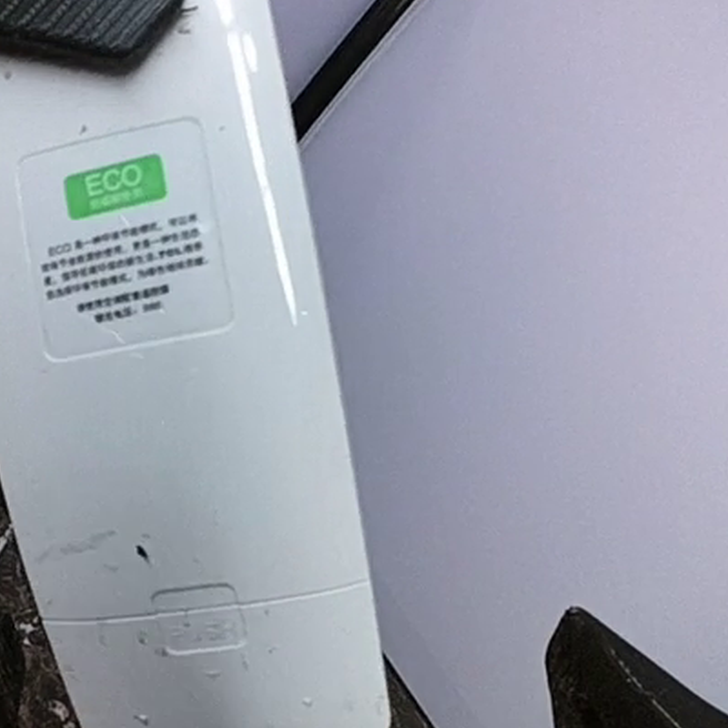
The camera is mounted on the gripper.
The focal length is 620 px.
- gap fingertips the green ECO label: 8 cm
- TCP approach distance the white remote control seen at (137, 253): 2 cm
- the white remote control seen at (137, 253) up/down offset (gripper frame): 6 cm up
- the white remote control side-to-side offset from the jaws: 2 cm to the left
